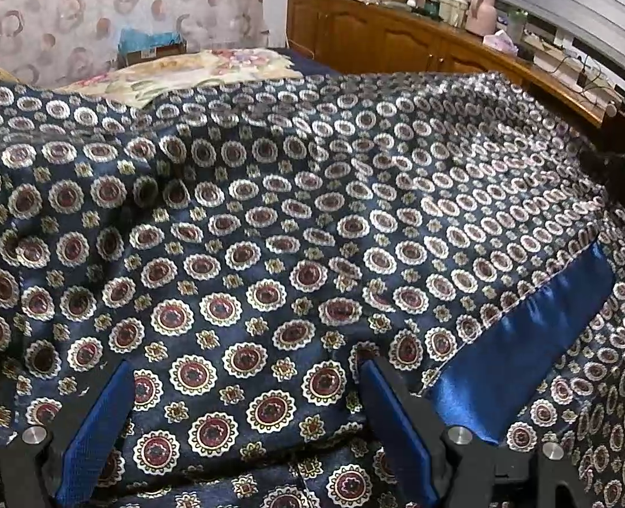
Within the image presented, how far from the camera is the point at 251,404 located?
109 millimetres

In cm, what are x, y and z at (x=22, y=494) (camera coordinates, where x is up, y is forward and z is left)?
(-4.5, 3.8, 5.2)

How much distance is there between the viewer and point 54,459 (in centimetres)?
5.2

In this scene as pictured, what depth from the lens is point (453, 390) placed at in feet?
0.41

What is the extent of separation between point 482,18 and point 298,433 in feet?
5.51

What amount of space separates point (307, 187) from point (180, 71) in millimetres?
1035

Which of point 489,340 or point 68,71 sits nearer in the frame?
point 489,340

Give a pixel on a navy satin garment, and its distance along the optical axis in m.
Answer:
(256, 244), 0.155 m

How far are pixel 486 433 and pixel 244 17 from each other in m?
2.08

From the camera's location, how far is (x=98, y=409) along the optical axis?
72 millimetres

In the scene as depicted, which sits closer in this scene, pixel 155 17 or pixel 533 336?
pixel 533 336

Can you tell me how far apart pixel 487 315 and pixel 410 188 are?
0.09 meters

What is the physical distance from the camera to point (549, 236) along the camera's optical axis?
0.680 ft

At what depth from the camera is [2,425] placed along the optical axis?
0.254 ft

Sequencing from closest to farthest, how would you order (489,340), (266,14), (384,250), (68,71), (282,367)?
(282,367) → (489,340) → (384,250) → (68,71) → (266,14)

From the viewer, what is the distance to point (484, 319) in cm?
15.0

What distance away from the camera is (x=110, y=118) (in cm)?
18.5

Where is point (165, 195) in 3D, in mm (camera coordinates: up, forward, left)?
(29, 158, 69)

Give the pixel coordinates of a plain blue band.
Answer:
(527,347)
